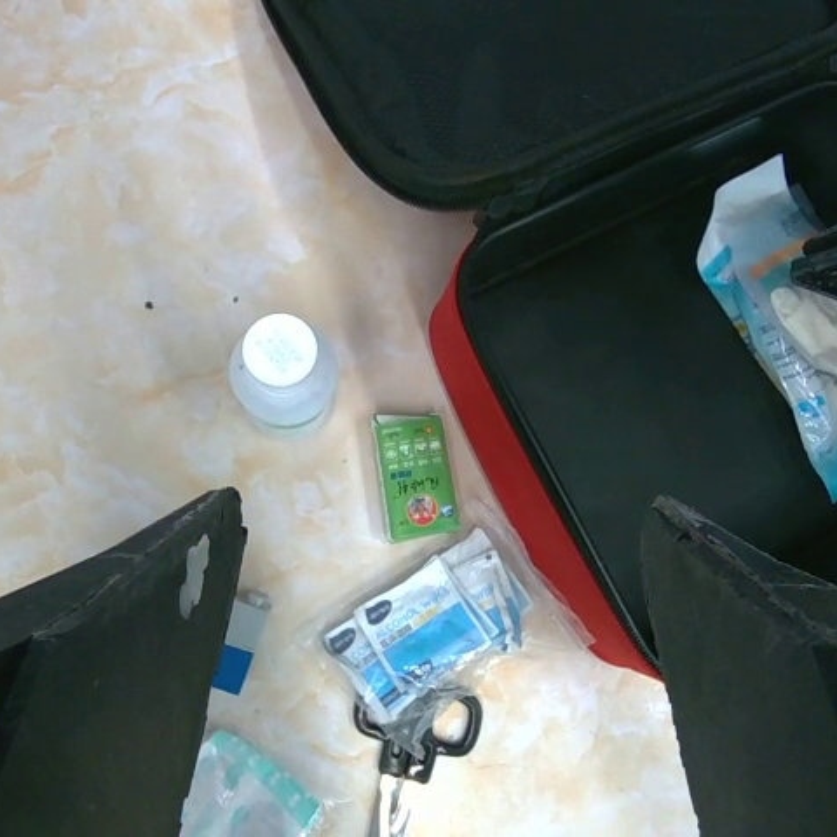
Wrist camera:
In the camera's frame, with x right, y down, z forward, what is the (x, y, z) position of the kit in inches? Answer: 2.2, -5.2, 13.1
how far is the white bottle from the camera along each axis (x right, y down, z forward)? give three numbers in inches. Answer: -2.2, -0.8, 11.3
